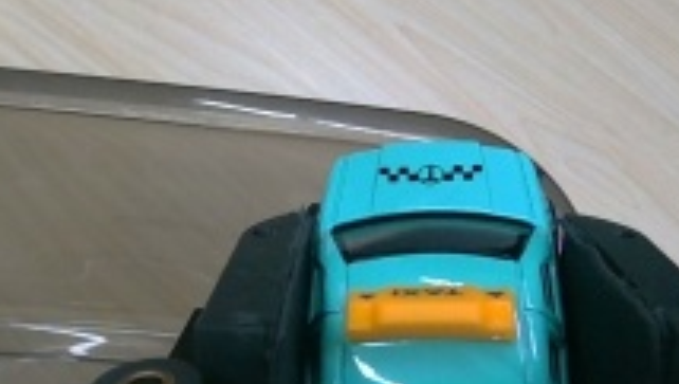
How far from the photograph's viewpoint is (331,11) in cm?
32.8

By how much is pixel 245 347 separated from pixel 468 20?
0.286m

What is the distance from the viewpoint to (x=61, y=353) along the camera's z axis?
250 millimetres

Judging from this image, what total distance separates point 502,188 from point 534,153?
0.212 meters

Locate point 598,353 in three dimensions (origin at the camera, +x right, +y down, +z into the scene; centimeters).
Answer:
(3.1, 2.0, 8.1)

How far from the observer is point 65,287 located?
0.240 meters

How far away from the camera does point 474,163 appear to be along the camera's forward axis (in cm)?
10.0

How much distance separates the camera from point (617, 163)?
0.977 ft

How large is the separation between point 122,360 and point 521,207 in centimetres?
19.8

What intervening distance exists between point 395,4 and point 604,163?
0.402 ft

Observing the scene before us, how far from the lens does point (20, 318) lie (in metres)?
0.256

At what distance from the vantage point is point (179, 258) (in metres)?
0.210

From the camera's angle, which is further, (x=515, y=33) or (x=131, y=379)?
(x=515, y=33)

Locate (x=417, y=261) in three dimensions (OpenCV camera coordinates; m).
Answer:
(0.010, 0.009, 0.087)

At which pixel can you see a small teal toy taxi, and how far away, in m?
(433, 350), 0.080 m

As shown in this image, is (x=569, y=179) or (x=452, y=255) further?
(x=569, y=179)

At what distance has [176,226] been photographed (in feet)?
0.630

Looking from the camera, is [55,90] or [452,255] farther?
[55,90]
